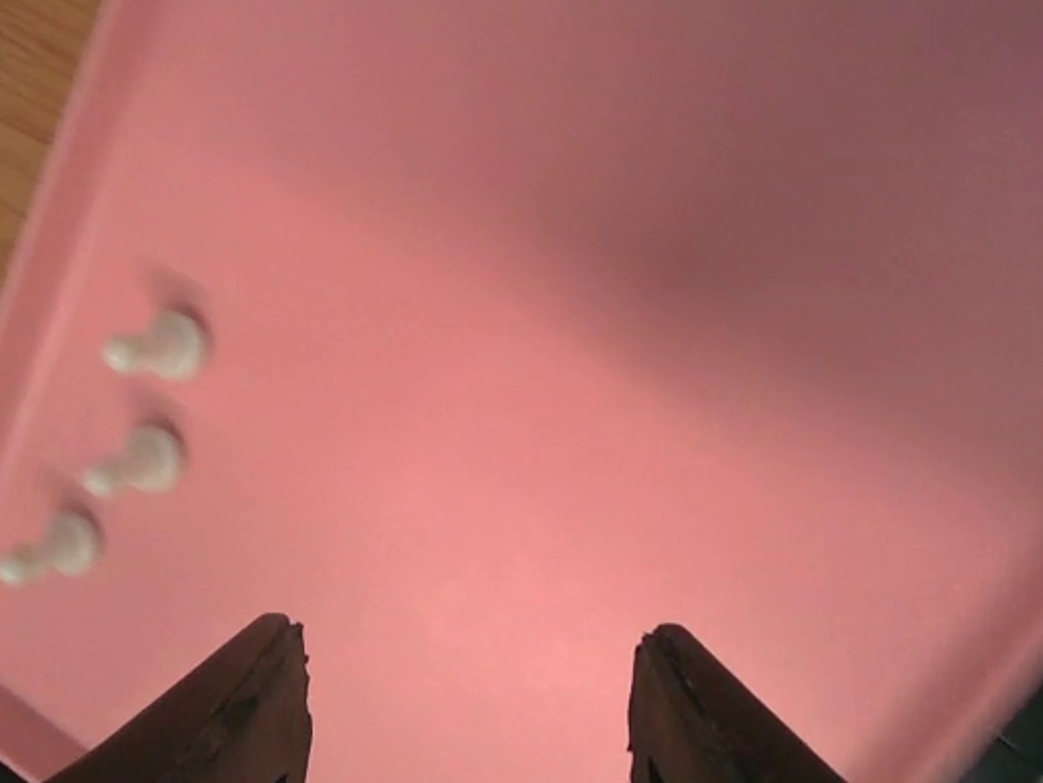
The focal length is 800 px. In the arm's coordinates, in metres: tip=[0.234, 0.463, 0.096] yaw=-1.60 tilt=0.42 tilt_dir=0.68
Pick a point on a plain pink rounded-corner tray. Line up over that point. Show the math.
Plain pink rounded-corner tray: at (640, 254)
Where the gripper would land: (579, 501)
Offset right in the picture ≈ 0.011 m
Offset up in the picture ≈ 0.051 m
Picture right, in the arm's axes = (cos(yaw), sin(yaw)) = (cos(-1.60), sin(-1.60)) = (-0.029, -1.000)
Picture up, in the arm's axes = (-sin(yaw), cos(yaw)) = (1.000, -0.029)
Move = offset right * picture right + offset up * picture up = 0.011 * (-0.029, -1.000) + 0.051 * (1.000, -0.029) = (0.051, -0.012) m
Target = tip + move = (0.234, 0.463) + (0.051, -0.012) = (0.285, 0.451) m
Distance to move = sqrt(0.051^2 + (-0.012)^2) = 0.052 m
Lined up before moving (within 0.02 m)? 0.052 >= 0.02, so no
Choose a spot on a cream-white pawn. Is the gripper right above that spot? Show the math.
Cream-white pawn: at (149, 465)
Where the gripper would land: (579, 501)
Offset right in the picture ≈ -0.102 m
Offset up in the picture ≈ 0.002 m
Picture right, in the arm's axes = (cos(yaw), sin(yaw)) = (cos(-1.60), sin(-1.60)) = (-0.029, -1.000)
Picture up, in the arm's axes = (-sin(yaw), cos(yaw)) = (1.000, -0.029)
Move = offset right * picture right + offset up * picture up = -0.102 * (-0.029, -1.000) + 0.002 * (1.000, -0.029) = (0.005, 0.102) m
Target = tip + move = (0.234, 0.463) + (0.005, 0.102) = (0.239, 0.565) m
Distance to move = sqrt(0.005^2 + 0.102^2) = 0.102 m
Lined up (within 0.02 m)? 0.102 >= 0.02, so no
